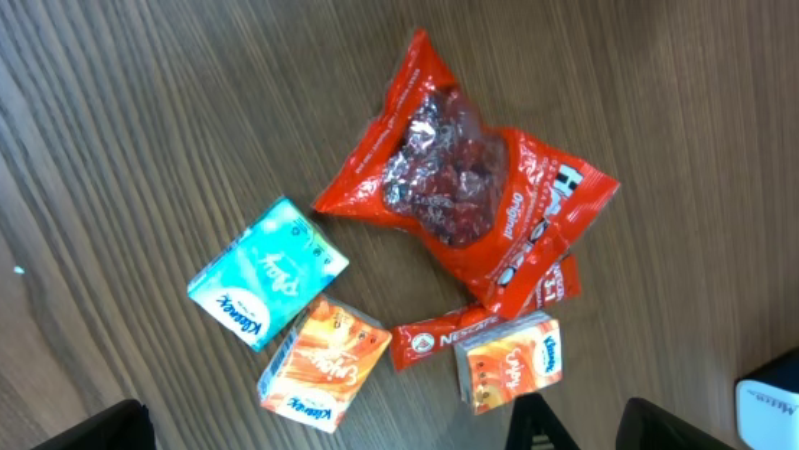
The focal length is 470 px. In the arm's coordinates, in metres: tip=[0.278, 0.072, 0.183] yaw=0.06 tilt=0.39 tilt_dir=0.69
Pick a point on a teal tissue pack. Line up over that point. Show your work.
Teal tissue pack: pixel (267, 271)
Where the gripper would land: (283, 253)
Offset right in the picture ≈ -0.009 m
Offset up in the picture ≈ -0.010 m
Picture right, in the arm's axes = (cos(yaw), sin(yaw)) = (cos(0.06), sin(0.06)) = (0.998, 0.060)
Picture up, in the arm's axes = (-sin(yaw), cos(yaw)) = (-0.060, 0.998)
Move = offset right × picture right + offset up × picture up = -0.009 × (0.998, 0.060) + (-0.010) × (-0.060, 0.998) = (-0.008, -0.011) m
New position = tip + move = (0.278, 0.072) + (-0.008, -0.011) = (0.270, 0.061) m
Distance to move = √((-0.008)² + (-0.011)²) = 0.014 m
Already lined up (within 0.02 m)? 0.014 < 0.02, so yes
